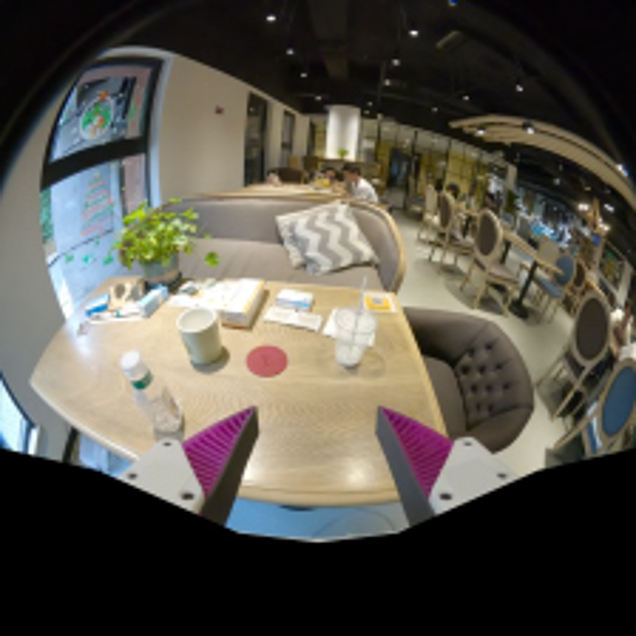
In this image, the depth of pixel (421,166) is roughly 4933 mm.
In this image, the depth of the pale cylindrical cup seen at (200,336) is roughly 440 mm.
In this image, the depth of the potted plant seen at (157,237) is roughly 584 mm.
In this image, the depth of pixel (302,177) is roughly 3496 mm.
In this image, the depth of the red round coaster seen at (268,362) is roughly 515 mm.
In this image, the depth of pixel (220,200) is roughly 1514 mm.
